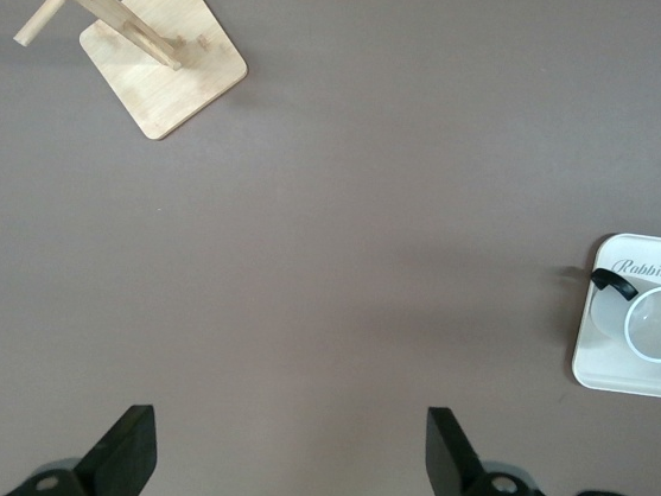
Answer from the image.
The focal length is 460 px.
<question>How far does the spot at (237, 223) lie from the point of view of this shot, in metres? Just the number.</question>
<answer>0.621</answer>
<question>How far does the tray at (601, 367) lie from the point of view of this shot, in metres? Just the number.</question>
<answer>0.645</answer>
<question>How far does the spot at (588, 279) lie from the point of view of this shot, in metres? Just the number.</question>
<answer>0.636</answer>
